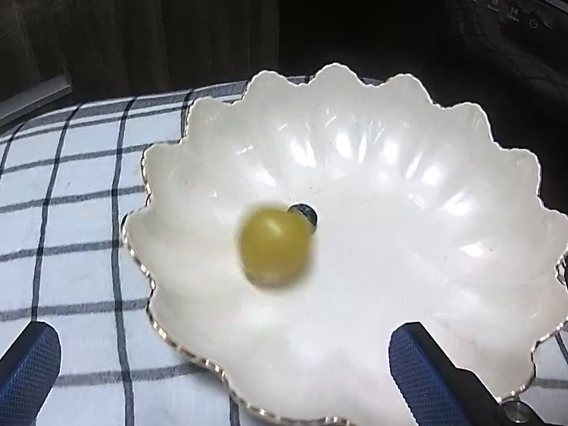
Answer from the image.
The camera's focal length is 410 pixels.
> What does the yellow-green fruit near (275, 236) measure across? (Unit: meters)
0.044 meters
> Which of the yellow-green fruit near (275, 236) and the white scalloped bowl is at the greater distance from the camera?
The white scalloped bowl
